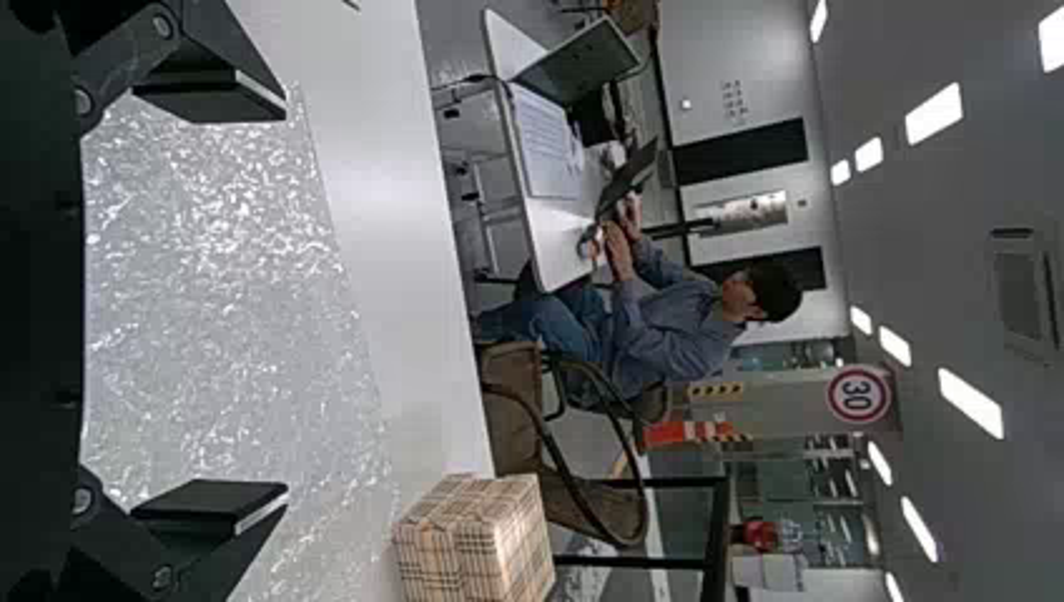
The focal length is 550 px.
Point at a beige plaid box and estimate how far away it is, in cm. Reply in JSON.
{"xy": [470, 533], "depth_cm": 40.8}
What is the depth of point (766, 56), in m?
7.492
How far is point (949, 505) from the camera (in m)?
5.253
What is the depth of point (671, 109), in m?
7.974
